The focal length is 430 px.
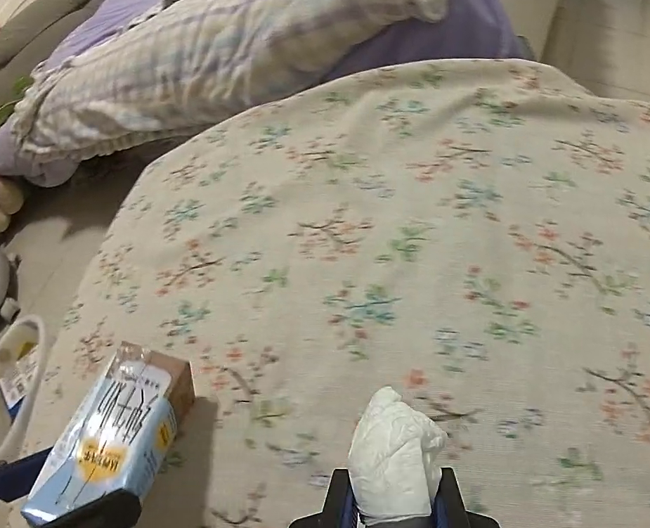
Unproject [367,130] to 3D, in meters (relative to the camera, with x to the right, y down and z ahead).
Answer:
(0.032, -0.114, 0.353)

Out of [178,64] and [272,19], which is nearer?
[272,19]

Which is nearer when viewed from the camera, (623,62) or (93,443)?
(93,443)

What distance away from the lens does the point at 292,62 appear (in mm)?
478

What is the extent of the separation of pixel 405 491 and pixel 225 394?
17.0 cm

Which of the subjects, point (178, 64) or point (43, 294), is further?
point (43, 294)

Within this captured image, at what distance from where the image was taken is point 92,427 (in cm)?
18.6

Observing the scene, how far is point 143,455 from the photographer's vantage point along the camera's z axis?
0.581 feet

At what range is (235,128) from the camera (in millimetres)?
435

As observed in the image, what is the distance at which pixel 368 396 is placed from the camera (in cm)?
21.1

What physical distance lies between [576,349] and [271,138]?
0.318 metres

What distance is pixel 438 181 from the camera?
29.6 centimetres

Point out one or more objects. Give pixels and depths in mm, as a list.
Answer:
- crumpled white tissue (397, 465): 97 mm
- checked quilt (265, 33): 477 mm

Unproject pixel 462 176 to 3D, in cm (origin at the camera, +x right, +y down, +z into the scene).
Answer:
(9.3, -6.5, 29.2)

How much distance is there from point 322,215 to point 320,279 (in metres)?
0.059

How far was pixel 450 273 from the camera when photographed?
0.799ft

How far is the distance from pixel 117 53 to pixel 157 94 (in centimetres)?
19.1

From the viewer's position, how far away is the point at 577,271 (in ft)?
0.730
